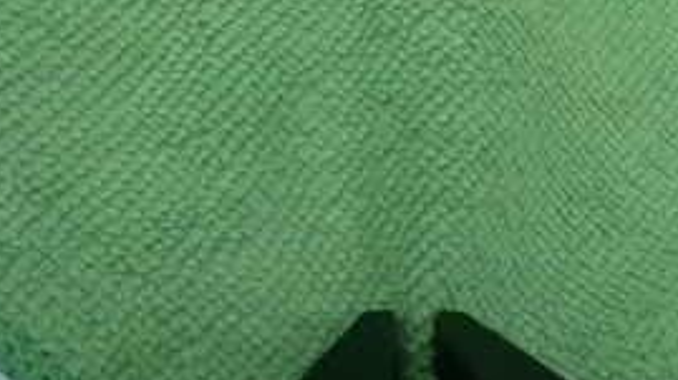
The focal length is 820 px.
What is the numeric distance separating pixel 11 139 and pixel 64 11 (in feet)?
0.06

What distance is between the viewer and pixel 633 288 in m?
0.12

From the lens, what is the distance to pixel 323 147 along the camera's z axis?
10.7 centimetres

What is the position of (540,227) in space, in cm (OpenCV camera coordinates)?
(2.8, 0.5, 11.4)

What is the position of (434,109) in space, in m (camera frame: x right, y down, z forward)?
(0.013, -0.011, 0.113)

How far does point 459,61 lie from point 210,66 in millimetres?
35

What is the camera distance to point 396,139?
0.363 ft

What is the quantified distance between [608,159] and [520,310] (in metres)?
0.03

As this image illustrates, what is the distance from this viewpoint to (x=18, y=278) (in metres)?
0.09

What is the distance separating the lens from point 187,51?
4.13 inches

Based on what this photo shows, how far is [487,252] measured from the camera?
0.11 meters

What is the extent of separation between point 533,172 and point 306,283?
0.04 meters

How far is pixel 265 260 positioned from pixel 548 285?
0.130 ft

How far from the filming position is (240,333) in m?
0.10

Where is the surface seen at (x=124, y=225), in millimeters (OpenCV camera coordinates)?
(-26, 4, 99)

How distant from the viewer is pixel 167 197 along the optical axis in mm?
101

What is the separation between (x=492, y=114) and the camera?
4.52 inches

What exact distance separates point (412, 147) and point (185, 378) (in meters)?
0.04
